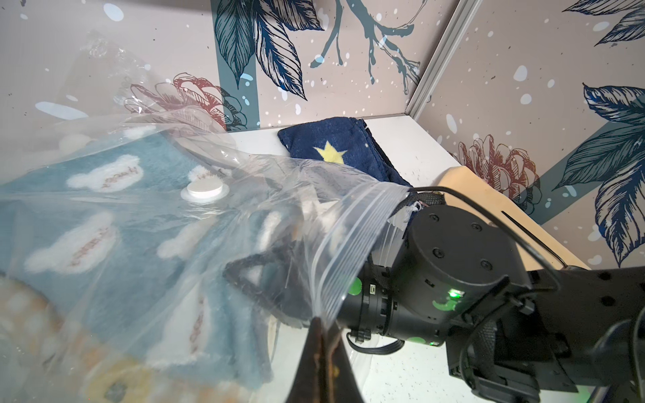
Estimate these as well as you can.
how far is pixel (577, 280) from pixel (90, 70) in real life
Give it in centimetres. Round it. Digits only. 69
Calculate the distance from pixel (390, 74) to pixel (448, 76). Give it in centimetres. Round it. Digits only. 19
Measure pixel (550, 45) to pixel (126, 14), straight line. Give it in centimetres. Round it. Digits only. 86
Guess how far pixel (577, 280) is from the lens. Give it in centimetres. Round it. Digits only. 16
